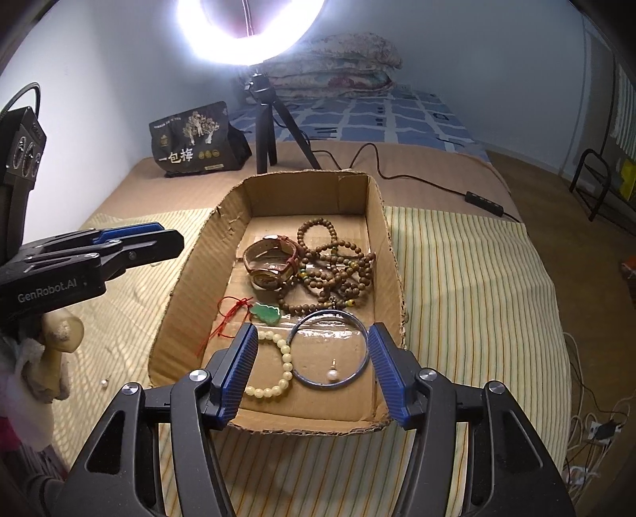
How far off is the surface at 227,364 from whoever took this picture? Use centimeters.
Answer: 8.2cm from the camera.
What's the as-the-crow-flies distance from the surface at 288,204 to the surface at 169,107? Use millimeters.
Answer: Around 762mm, point to point.
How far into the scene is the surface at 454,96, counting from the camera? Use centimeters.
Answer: Its depth is about 103.9cm.
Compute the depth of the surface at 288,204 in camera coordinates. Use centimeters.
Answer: The camera is 30.7cm from the surface at 288,204.
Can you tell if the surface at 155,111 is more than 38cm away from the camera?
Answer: Yep
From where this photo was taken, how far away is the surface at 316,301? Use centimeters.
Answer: The depth is 23.0cm.
